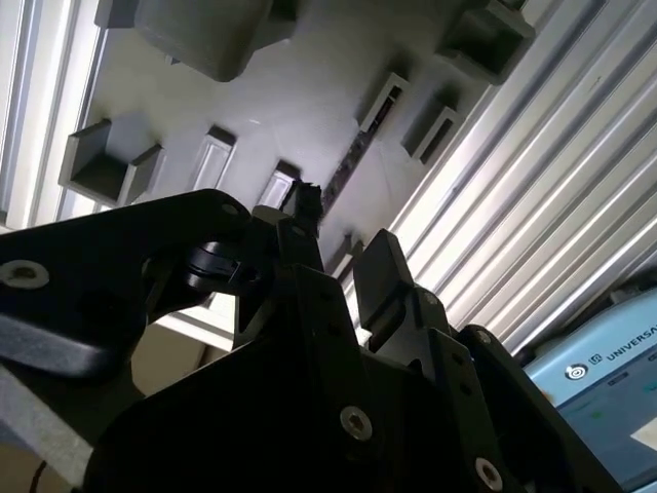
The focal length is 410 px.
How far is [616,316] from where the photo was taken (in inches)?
11.75

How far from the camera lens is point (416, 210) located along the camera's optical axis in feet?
0.952

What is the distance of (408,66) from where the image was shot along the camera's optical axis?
0.775 ft

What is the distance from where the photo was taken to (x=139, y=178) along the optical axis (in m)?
0.242

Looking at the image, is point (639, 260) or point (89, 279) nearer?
point (89, 279)

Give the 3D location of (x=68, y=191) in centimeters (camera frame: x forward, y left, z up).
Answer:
(28.3, 18.2, 3.8)

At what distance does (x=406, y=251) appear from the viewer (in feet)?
1.007

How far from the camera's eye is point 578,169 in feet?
0.898

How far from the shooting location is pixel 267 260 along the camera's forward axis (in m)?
0.106

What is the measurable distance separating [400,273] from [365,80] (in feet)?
0.517

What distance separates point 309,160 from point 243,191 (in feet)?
0.162

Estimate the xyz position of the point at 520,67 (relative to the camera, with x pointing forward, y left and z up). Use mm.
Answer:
(242, -117, 107)

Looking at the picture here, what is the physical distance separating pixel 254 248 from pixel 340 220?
0.595 ft

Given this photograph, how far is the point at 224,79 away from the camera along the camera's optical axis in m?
0.115

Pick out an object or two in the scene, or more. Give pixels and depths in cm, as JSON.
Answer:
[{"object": "ram", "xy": [354, 154], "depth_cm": 25.5}]

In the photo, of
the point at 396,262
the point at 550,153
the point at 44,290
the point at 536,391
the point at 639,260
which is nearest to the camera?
the point at 44,290

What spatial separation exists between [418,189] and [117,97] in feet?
0.656

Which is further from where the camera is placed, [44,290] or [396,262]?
[396,262]
